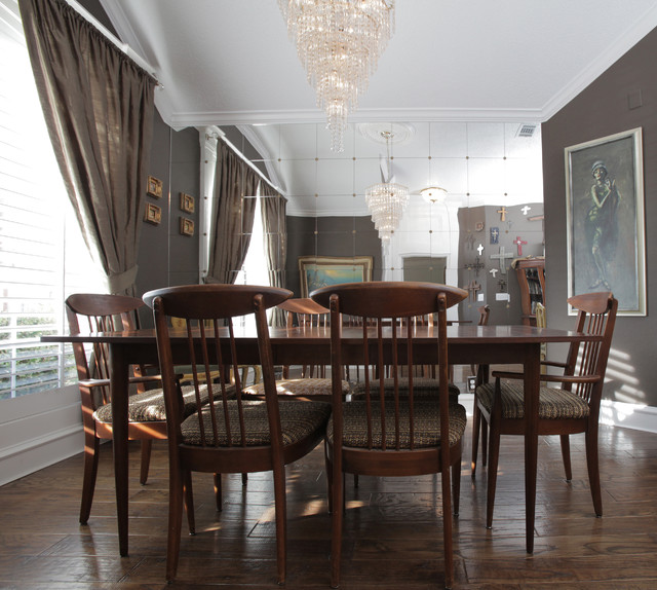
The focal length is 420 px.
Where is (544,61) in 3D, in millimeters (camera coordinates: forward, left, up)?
(3561, -1832, 1980)

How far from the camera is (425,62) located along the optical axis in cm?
356

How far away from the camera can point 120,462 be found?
1.55 metres

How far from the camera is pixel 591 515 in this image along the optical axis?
179 centimetres

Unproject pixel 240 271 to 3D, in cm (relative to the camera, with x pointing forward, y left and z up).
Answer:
(459, 96, 25)

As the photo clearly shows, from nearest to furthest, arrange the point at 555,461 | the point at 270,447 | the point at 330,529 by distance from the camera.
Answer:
the point at 270,447
the point at 330,529
the point at 555,461

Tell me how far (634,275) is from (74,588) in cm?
401

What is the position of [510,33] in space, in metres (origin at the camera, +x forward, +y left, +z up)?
(3.25, -1.41, 2.02)

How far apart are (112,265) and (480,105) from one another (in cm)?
371

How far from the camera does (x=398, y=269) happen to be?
4.43 meters

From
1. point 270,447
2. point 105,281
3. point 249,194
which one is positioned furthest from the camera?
point 249,194

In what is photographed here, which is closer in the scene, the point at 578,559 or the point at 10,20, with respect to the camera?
the point at 578,559

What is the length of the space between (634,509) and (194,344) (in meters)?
2.02

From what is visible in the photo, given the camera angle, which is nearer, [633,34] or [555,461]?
[555,461]

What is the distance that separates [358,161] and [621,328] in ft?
9.40

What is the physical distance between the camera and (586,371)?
198cm

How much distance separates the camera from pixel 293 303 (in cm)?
290

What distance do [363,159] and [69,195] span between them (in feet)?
9.14

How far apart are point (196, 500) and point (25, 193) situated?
2.02 meters

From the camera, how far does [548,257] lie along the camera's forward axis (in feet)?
13.8

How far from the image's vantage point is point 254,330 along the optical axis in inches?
76.0

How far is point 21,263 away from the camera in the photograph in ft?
7.95

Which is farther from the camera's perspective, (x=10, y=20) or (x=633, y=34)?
(x=633, y=34)
